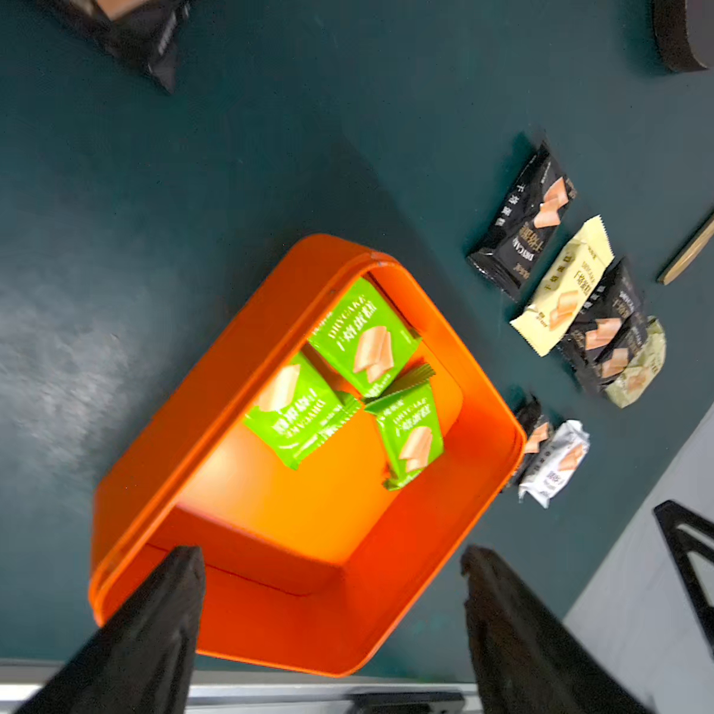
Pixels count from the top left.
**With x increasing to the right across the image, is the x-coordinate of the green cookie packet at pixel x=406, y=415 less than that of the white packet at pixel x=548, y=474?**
Yes

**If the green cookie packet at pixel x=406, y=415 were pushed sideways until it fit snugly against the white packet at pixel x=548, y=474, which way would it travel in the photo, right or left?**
Right

